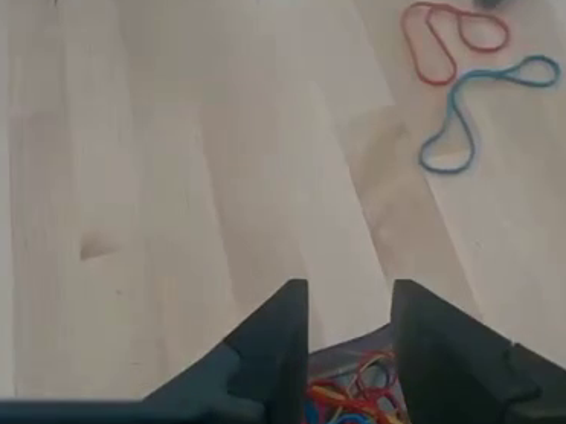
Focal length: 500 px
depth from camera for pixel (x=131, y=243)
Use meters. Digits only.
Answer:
0.325
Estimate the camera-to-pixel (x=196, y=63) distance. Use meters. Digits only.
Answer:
0.385
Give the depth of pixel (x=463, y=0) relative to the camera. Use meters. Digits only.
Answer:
0.386
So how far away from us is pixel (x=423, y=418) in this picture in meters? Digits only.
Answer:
0.085
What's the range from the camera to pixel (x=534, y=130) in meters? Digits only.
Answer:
0.331
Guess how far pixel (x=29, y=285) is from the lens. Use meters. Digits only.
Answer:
0.319
